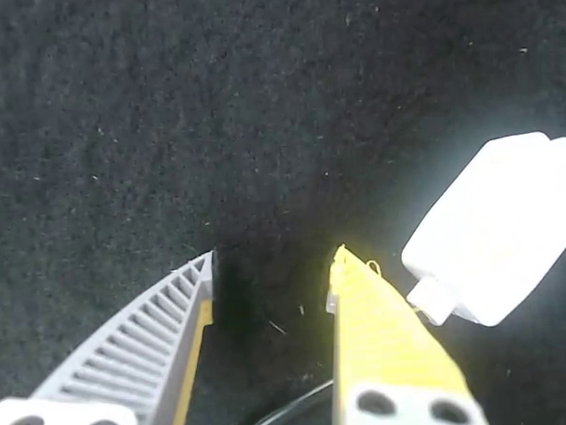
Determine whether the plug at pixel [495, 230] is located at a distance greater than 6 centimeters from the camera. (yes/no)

Yes.

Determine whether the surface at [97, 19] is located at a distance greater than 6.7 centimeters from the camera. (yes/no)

Yes.

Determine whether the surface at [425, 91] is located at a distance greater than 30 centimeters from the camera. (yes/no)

No.

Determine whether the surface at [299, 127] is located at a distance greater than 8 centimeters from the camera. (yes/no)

Yes.

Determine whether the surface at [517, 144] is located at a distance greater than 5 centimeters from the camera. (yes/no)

Yes.

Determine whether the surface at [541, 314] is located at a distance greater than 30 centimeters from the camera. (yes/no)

No.

